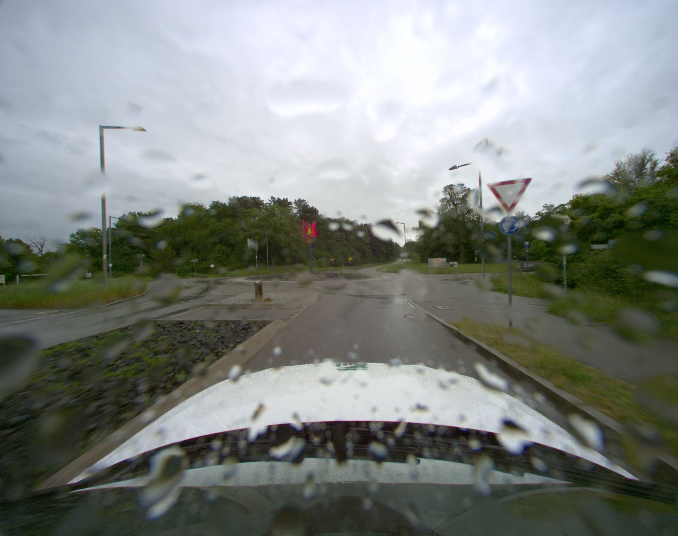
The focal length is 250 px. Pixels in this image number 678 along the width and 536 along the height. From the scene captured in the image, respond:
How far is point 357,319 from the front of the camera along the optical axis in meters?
7.33

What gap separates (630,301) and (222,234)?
2467 inches

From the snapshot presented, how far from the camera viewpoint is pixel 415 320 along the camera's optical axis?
7121mm

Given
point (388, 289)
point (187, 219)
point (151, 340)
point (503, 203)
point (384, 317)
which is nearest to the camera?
point (151, 340)

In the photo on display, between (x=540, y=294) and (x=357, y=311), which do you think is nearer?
(x=357, y=311)

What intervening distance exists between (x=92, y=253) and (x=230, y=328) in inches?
2914

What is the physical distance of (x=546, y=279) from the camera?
65.5 ft

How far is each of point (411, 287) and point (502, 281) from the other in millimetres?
6107

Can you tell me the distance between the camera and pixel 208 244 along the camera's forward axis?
2349 inches

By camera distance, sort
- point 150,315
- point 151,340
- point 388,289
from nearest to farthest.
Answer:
point 151,340
point 150,315
point 388,289

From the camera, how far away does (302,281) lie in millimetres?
23141

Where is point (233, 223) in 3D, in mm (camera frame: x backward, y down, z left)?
(-62172, -10287, 26981)

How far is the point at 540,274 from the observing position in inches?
813

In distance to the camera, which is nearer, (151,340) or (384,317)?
(151,340)

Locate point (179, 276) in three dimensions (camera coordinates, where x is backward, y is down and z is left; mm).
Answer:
(-50141, 1999, 32387)

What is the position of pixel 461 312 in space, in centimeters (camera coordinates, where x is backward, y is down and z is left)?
(-789, 140, -365)

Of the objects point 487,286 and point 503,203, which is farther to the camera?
point 487,286

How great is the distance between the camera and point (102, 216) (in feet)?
39.9

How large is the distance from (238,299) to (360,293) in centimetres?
636

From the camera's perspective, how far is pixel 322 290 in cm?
1549

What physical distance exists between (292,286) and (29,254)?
99.8 meters

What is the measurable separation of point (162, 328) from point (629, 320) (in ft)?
37.2

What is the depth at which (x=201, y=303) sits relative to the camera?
35.8ft
